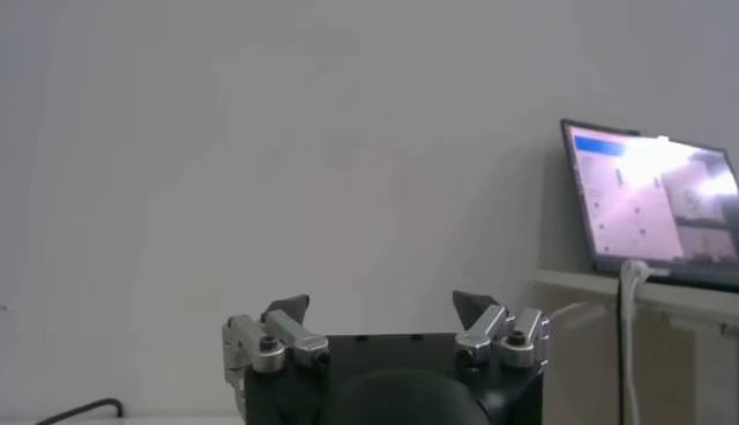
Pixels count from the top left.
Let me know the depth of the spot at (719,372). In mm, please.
About 441 millimeters from the camera.

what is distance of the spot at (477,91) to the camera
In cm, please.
Roughly 63.8 centimeters from the viewpoint.

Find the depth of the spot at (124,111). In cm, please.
It's 48.2 centimeters away.

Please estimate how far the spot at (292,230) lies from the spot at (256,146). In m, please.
It's about 0.129 meters.

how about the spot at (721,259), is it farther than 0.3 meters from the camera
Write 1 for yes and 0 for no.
1

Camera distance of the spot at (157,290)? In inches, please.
I'd say 19.9 inches.

